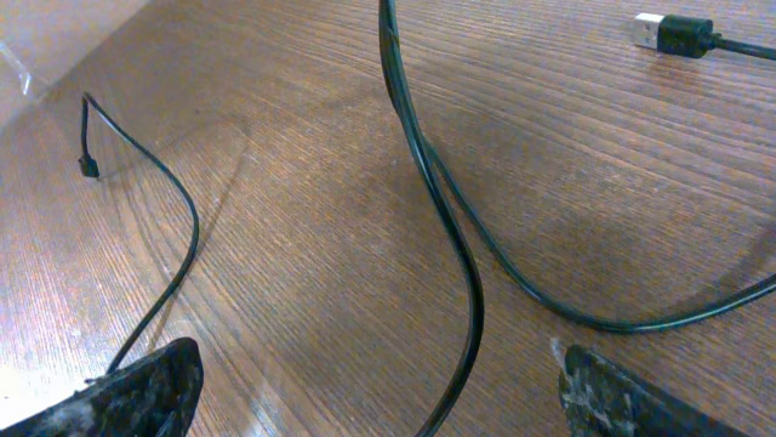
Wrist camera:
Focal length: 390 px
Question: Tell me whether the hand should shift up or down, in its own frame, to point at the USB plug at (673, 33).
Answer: Up

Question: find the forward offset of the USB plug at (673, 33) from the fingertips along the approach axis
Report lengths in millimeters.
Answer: 106 mm

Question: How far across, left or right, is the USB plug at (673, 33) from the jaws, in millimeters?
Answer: Right 118 mm

